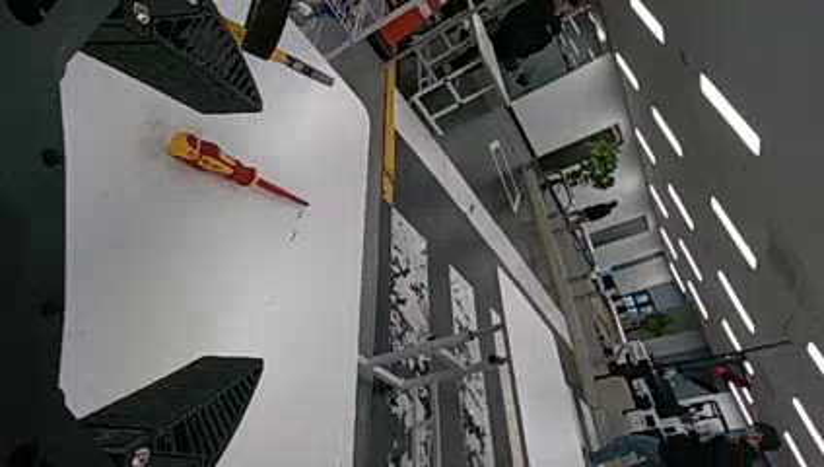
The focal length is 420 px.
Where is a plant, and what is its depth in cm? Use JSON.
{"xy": [595, 170], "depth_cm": 825.9}
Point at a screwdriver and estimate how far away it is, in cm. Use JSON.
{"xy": [193, 150], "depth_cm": 41.5}
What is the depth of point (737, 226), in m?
5.68
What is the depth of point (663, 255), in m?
9.18
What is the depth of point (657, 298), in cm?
938.7
